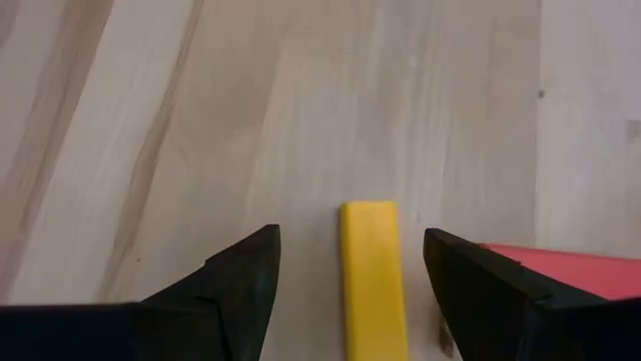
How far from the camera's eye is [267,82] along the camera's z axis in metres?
0.167

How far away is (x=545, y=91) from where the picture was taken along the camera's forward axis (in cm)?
17.3

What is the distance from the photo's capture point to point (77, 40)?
0.168 meters

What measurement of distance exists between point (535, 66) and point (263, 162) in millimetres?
156

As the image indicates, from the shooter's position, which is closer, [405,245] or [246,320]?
[246,320]

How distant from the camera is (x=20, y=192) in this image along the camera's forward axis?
0.150 metres

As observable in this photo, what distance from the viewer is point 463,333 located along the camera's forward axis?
0.276ft

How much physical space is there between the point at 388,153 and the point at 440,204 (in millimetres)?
35

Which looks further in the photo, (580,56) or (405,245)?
(580,56)

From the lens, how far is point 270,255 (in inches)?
3.49

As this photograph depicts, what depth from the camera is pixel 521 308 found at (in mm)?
63

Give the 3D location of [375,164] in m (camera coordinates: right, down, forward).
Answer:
(0.026, -0.009, 0.160)

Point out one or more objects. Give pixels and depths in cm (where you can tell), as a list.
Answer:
- yellow block (373, 276): 13.7 cm
- red block (561, 273)

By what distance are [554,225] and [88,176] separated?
0.226 m

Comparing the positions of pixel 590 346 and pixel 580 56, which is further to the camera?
pixel 580 56

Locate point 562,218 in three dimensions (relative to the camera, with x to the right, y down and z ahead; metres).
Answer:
(0.119, 0.017, 0.159)

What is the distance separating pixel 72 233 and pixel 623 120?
0.281 m

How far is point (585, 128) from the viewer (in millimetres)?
170
